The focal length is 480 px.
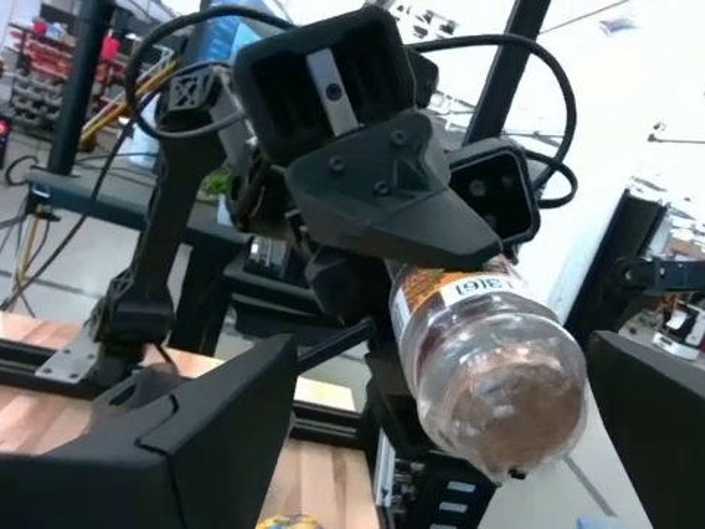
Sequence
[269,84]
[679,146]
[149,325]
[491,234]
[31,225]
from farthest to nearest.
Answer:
[679,146]
[31,225]
[149,325]
[269,84]
[491,234]

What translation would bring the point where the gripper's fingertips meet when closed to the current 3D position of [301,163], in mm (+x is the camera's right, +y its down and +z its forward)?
(-38, -54, 58)

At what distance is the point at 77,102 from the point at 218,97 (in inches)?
30.62

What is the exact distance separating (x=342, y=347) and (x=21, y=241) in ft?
3.07

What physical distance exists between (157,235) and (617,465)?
129.97 inches

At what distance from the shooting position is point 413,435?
0.677 ft

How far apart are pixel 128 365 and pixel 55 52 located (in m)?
5.41

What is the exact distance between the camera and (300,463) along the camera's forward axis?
0.64 m

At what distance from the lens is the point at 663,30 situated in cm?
378.3

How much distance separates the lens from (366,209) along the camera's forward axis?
0.15m

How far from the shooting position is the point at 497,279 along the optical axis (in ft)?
0.39

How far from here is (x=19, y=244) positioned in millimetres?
1196

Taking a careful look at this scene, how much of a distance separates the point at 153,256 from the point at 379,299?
459mm

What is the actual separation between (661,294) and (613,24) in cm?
427.5

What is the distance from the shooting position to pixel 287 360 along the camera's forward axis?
0.10 meters

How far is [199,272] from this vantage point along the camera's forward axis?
1.13 m

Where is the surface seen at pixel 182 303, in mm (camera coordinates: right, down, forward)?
(-390, 91, 1149)

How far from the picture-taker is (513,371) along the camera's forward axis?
0.10m

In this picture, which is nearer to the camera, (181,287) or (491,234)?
(491,234)

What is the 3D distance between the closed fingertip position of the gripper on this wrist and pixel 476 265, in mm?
27

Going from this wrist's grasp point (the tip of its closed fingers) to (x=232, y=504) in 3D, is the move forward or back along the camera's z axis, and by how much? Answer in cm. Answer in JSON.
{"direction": "back", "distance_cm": 2.9}

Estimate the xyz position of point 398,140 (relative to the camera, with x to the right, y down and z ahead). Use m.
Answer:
(0.017, -0.044, 0.168)

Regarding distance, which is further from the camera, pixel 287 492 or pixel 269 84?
pixel 287 492

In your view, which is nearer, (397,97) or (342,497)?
(397,97)

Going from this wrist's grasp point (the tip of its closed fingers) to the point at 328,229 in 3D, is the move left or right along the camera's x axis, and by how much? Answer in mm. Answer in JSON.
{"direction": "left", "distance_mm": 29}

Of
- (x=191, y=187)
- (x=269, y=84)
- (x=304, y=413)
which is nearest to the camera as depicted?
(x=269, y=84)

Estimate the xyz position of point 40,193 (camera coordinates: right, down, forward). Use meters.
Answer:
(-0.661, -0.152, 1.080)
